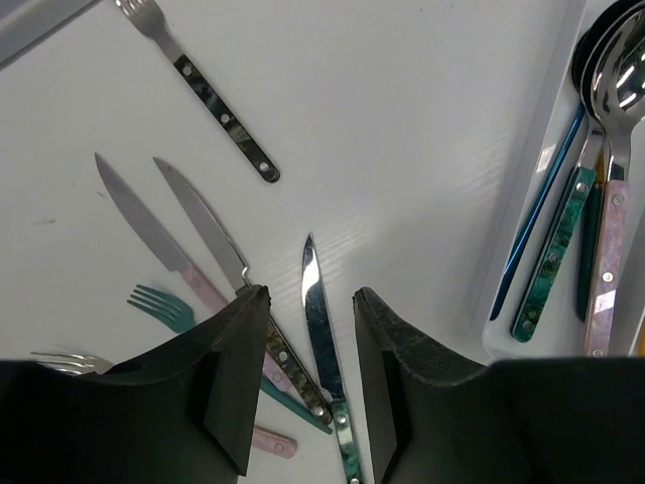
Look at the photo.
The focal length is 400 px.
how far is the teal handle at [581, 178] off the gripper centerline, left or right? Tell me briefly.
From here, 16.3 centimeters to the right.
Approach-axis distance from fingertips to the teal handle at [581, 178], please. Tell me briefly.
10.1 centimeters.
